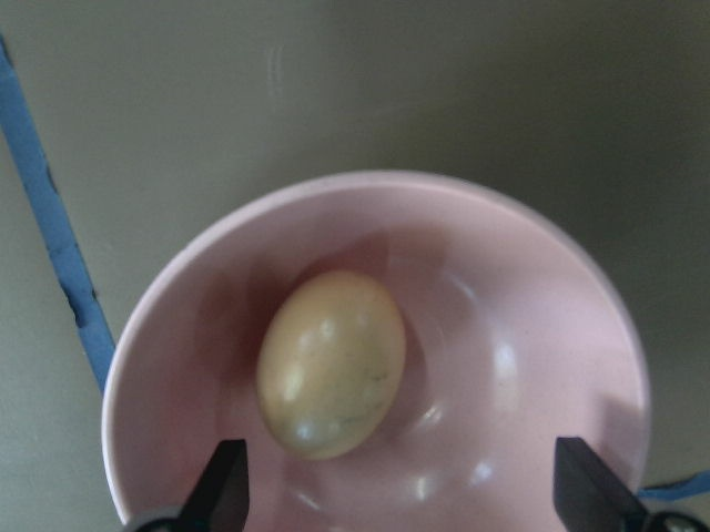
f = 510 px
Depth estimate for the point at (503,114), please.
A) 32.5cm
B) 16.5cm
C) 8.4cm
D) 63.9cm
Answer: B
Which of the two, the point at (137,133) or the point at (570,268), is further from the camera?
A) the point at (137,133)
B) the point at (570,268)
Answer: A
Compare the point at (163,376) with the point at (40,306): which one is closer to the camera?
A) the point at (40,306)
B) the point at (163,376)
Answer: B
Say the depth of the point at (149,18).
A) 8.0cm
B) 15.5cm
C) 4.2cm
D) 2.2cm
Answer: B
